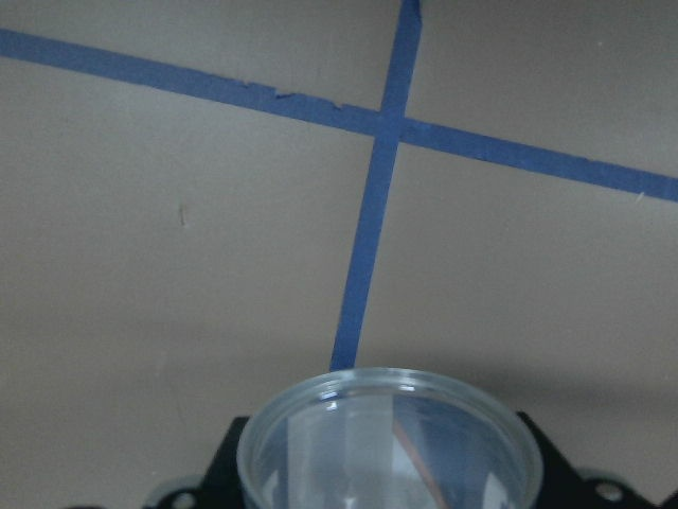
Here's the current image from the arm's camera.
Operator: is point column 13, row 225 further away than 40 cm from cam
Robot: no
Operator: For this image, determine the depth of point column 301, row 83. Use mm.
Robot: 191 mm
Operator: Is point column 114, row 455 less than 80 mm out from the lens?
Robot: no
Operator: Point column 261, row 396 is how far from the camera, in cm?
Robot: 20.3 cm
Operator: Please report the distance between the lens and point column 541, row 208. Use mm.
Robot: 204 mm
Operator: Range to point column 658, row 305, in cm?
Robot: 21.2 cm
